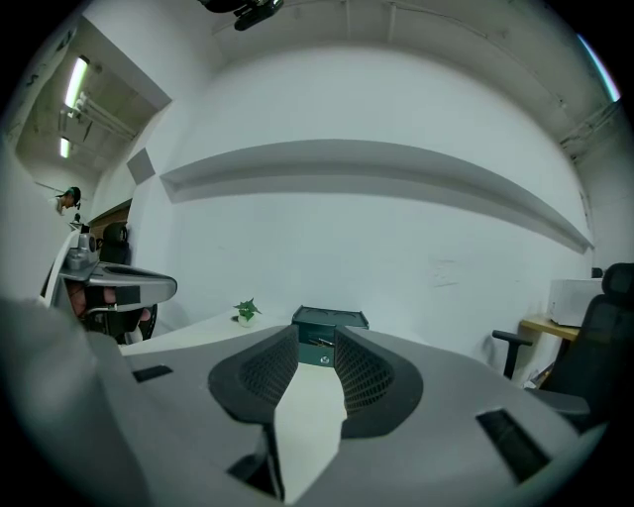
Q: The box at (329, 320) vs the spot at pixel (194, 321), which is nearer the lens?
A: The box at (329, 320)
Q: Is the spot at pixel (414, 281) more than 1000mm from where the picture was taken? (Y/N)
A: N
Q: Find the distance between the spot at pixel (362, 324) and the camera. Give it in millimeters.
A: 453mm
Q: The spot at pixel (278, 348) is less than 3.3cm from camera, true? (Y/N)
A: N
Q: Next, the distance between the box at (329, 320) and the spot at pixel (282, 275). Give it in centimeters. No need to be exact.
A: 28cm
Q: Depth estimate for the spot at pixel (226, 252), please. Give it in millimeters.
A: 702mm
